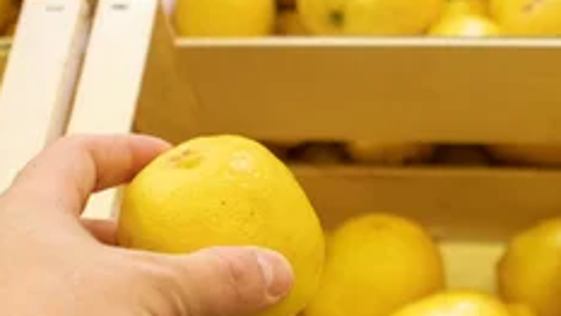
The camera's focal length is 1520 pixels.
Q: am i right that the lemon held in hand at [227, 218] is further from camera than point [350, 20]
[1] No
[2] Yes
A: [1]
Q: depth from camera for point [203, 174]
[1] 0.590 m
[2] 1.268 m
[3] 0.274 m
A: [1]
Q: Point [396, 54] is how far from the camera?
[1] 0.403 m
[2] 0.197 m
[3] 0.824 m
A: [3]
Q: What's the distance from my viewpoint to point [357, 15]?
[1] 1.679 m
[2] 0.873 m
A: [2]
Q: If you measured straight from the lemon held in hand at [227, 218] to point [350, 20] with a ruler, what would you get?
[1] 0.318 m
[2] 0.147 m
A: [1]
